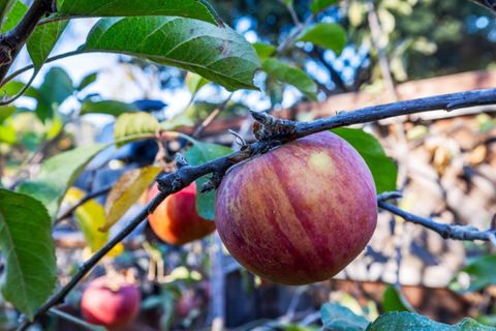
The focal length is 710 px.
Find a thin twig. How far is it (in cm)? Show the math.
Position in the image: (82, 203)
Opposite edges: (55, 220), (112, 186)
Size in pixels = sqrt((112 - 55)^2 + (220 - 186)^2) = 66 px
Physical size: about 5.0 cm
Depth = focal length * physical size / size in pixels = 710 * 5.0 / 66 = 53.8 cm
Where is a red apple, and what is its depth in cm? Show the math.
Position in the image: (298, 210)
Opposite edges: (223, 241), (372, 179)
Size in pixels = sqrt((372 - 223)^2 + (241 - 179)^2) = 161 px
Physical size: about 7.7 cm
Depth = focal length * physical size / size in pixels = 710 * 7.7 / 161 = 34.0 cm
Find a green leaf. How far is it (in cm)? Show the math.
Position in the image: (180, 46)
Opposite edges: (93, 27), (258, 64)
Size in pixels = sqrt((258 - 93)^2 + (64 - 27)^2) = 169 px
Physical size: about 8.7 cm
Depth = focal length * physical size / size in pixels = 710 * 8.7 / 169 = 36.6 cm
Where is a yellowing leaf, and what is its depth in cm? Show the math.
Position in the image: (90, 220)
Opposite edges: (71, 187), (114, 252)
Size in pixels = sqrt((114 - 71)^2 + (252 - 187)^2) = 78 px
Physical size: about 6.3 cm
Depth = focal length * physical size / size in pixels = 710 * 6.3 / 78 = 57.3 cm
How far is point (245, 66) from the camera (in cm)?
37.2
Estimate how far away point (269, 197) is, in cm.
34.1
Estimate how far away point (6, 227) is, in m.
0.401
